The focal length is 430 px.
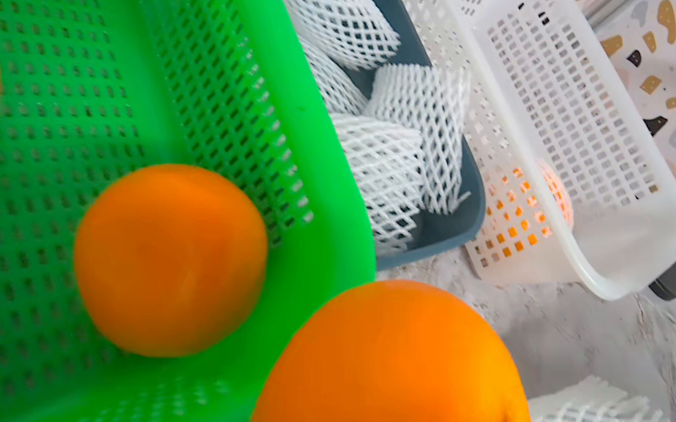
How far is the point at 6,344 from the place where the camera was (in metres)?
0.18

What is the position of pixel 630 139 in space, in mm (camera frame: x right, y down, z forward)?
(296, -67, 414)

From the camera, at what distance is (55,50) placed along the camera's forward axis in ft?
0.80

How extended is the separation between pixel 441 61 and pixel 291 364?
25.5 centimetres

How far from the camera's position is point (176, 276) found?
0.533 ft

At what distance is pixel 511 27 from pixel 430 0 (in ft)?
0.76

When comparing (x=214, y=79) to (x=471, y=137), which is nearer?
(x=214, y=79)

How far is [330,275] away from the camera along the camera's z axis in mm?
167

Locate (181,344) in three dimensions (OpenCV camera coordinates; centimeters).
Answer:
(-5.7, 4.7, 16.9)

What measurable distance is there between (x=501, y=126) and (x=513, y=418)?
207mm

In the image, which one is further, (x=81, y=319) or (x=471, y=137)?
(x=471, y=137)

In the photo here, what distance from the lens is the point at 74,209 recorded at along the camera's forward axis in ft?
0.71

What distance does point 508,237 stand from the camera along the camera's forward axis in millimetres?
293

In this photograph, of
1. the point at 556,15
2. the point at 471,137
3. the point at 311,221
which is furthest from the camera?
the point at 556,15

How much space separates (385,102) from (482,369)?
226 mm

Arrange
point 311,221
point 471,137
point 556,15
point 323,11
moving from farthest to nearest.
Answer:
1. point 556,15
2. point 471,137
3. point 323,11
4. point 311,221

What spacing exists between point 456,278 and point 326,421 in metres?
0.27

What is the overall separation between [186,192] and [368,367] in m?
0.11

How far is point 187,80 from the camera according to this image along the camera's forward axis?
23.7cm

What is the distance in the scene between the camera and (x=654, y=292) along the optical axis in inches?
20.33

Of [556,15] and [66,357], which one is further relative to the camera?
[556,15]

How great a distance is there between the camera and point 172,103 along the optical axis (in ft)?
0.82

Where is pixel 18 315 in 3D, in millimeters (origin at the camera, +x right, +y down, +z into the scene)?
(-129, 40, 191)
